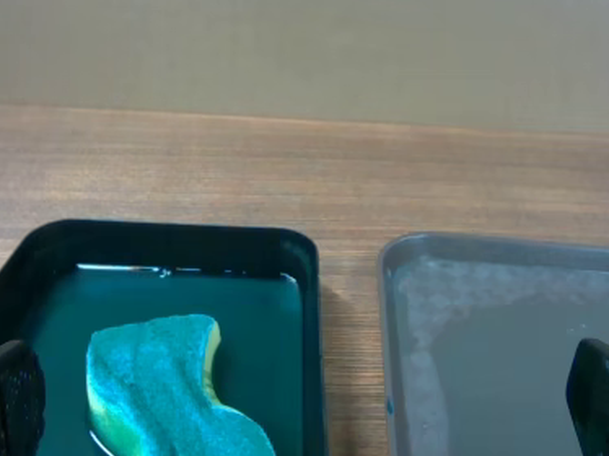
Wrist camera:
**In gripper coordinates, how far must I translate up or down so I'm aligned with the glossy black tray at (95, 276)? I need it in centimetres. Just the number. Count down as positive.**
+14.1

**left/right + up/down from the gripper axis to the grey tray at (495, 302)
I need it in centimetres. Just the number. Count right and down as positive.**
+13.0, +16.1

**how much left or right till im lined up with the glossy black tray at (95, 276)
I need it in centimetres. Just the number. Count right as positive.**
-14.3

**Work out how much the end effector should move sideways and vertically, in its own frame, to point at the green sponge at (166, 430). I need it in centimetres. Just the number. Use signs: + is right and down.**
-6.2, +13.1

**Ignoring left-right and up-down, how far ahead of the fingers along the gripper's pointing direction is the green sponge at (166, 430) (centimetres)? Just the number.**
9.2

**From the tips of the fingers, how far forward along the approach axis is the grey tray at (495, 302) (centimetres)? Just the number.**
22.0

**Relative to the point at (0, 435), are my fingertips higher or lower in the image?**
Higher

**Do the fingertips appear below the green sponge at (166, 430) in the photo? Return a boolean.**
False

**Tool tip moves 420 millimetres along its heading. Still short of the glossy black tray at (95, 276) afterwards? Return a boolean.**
False

